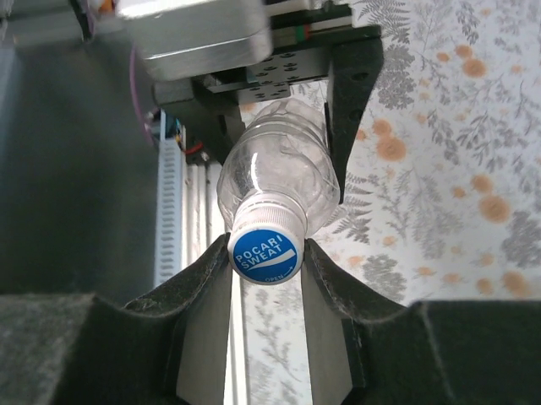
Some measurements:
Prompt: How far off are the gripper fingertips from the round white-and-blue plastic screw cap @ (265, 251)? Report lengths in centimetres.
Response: The fingertips are 2.0 centimetres from the round white-and-blue plastic screw cap @ (265, 251).

